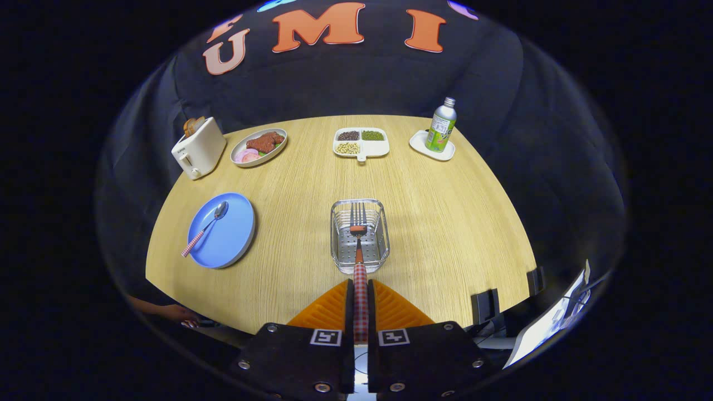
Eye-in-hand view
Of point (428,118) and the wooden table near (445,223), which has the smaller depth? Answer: wooden table near (445,223)
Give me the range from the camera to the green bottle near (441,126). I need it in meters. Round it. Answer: 0.40
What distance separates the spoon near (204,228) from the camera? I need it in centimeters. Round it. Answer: 33
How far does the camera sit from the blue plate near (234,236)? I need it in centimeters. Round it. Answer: 33
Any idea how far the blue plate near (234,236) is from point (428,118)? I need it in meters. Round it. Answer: 0.79
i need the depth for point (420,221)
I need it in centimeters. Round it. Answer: 35
